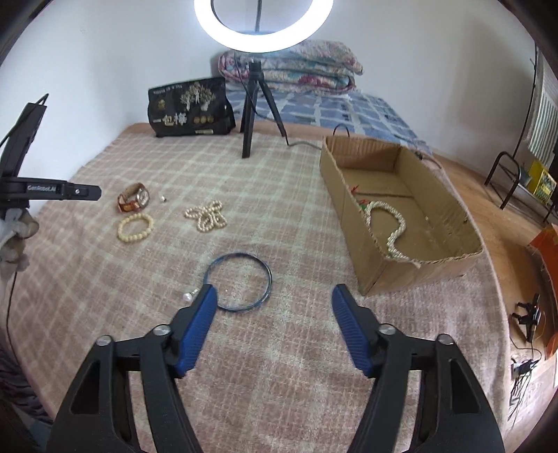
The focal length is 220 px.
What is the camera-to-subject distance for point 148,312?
0.182m

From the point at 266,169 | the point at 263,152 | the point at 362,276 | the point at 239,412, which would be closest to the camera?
the point at 239,412

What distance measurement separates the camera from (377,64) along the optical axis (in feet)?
3.327

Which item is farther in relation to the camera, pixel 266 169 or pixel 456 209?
pixel 266 169

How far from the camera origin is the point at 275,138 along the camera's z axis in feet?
1.488

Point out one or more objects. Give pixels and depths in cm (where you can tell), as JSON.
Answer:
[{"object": "cardboard box", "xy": [379, 265], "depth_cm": 16.3}, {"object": "dark bangle", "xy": [238, 280]}, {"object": "tripod", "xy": [251, 115], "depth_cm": 37.0}, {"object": "pearl necklace", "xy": [401, 221]}]

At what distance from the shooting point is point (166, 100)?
0.424 m

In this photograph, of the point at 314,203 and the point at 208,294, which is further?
the point at 314,203

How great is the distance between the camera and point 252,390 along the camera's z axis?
141mm

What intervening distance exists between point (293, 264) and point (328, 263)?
0.127ft

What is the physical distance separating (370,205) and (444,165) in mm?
1526

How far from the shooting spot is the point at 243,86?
95.4 centimetres

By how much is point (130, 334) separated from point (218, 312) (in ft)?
0.328

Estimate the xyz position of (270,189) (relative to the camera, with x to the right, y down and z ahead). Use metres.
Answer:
(-0.006, -0.063, 0.317)

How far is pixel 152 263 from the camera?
0.222 metres

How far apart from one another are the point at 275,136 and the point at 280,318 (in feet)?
1.326

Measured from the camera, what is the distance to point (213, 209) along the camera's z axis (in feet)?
0.924

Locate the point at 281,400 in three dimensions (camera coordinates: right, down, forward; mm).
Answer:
(6, 137, 134)
